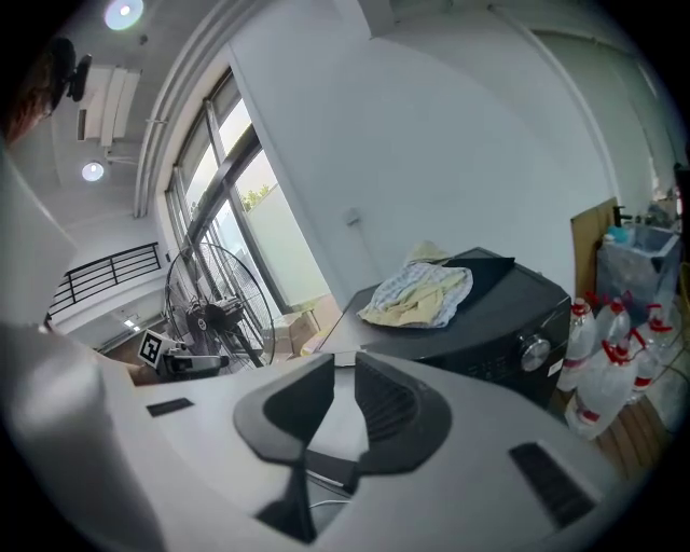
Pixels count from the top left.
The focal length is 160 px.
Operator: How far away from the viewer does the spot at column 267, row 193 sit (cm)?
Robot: 156.7
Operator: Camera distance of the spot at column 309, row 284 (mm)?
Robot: 1687
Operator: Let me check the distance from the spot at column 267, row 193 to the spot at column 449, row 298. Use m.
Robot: 1.872
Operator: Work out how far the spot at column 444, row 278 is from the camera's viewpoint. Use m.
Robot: 0.397
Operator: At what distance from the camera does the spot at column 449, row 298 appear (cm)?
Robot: 34.2
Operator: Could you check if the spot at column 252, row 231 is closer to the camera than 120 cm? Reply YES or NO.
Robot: NO.
